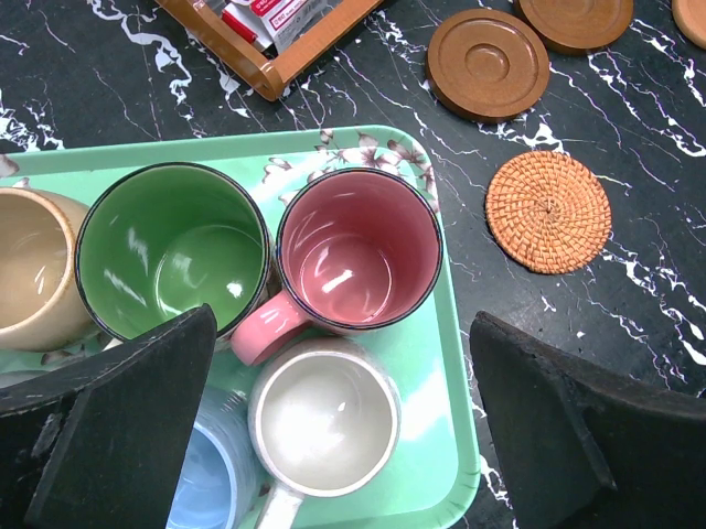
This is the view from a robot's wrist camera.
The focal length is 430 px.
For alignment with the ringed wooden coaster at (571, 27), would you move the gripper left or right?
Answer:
Right
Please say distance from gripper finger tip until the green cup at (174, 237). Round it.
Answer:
21 cm
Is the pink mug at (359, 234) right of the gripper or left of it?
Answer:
Right
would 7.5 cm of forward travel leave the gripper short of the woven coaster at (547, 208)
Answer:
Yep
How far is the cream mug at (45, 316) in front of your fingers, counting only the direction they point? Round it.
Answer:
5 cm
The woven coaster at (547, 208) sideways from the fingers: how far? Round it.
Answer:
Right 17 cm
